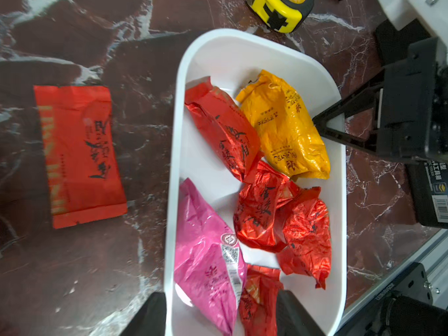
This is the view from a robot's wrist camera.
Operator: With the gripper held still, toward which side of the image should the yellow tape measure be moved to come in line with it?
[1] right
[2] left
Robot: [2] left
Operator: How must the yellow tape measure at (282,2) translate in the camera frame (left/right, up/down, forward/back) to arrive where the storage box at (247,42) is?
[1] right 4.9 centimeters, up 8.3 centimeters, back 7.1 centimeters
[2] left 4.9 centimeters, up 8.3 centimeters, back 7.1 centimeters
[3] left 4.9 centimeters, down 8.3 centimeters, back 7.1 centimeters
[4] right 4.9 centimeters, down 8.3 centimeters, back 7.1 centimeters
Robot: [3] left 4.9 centimeters, down 8.3 centimeters, back 7.1 centimeters
